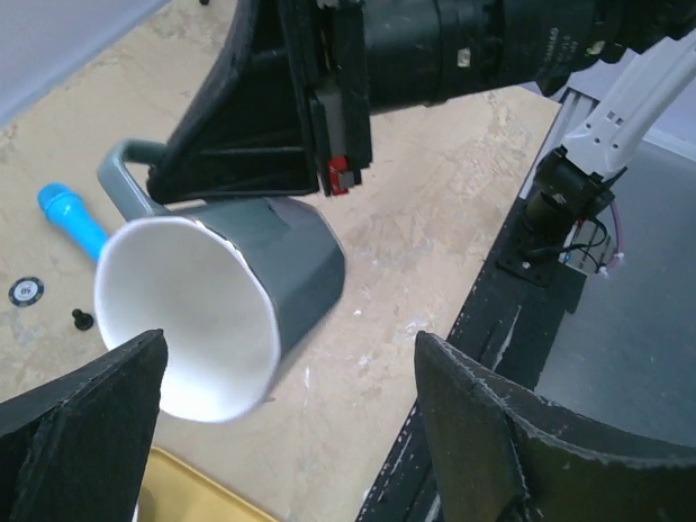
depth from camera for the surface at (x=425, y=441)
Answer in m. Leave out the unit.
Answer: 0.528
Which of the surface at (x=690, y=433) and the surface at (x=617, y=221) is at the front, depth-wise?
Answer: surface at (x=690, y=433)
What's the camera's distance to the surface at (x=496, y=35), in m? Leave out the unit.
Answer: 0.190
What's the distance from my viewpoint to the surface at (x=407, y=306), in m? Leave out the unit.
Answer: 0.611
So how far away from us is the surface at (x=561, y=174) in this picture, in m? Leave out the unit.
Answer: 0.574
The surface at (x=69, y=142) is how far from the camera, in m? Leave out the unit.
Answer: 0.676
